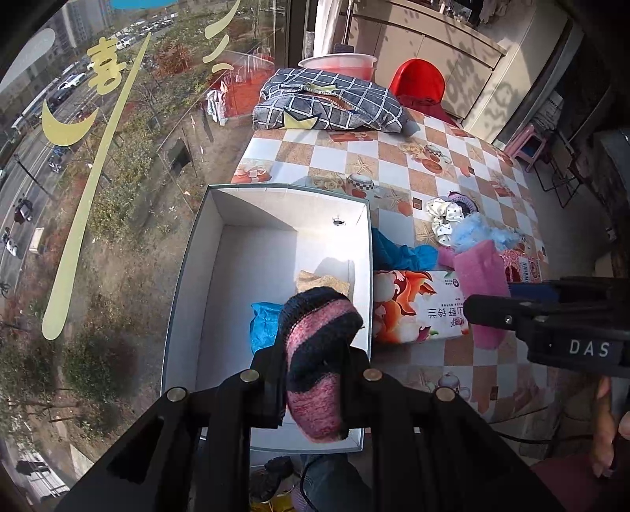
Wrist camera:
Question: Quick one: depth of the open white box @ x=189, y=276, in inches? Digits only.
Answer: 10

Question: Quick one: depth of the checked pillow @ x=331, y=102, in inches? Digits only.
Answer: 16

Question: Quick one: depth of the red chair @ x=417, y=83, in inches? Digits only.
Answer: 34

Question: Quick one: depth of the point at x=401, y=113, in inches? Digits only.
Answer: 16

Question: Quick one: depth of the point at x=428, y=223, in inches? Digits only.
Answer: 16

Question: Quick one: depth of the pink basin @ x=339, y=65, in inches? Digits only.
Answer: 30

